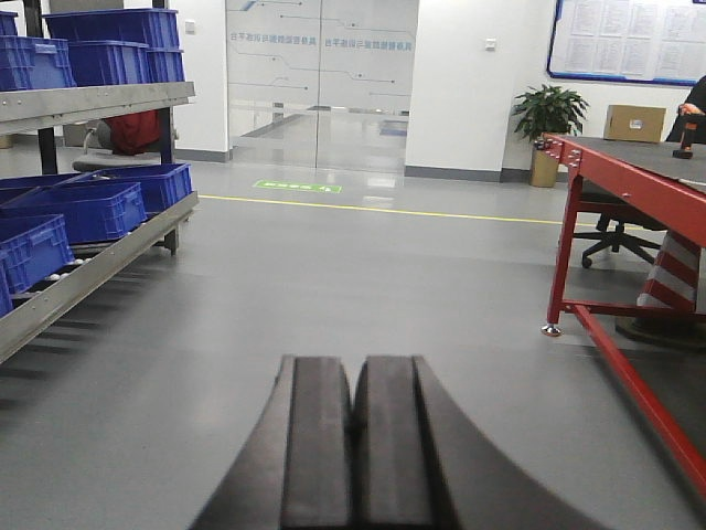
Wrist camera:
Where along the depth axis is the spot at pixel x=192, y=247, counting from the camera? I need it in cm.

306.1

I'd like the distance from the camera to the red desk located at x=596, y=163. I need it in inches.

74.4

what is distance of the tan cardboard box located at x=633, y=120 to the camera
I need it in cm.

236.6

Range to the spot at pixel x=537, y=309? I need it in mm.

2475

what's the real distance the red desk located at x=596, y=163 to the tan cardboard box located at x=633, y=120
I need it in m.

0.658

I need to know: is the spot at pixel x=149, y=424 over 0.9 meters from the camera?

Yes

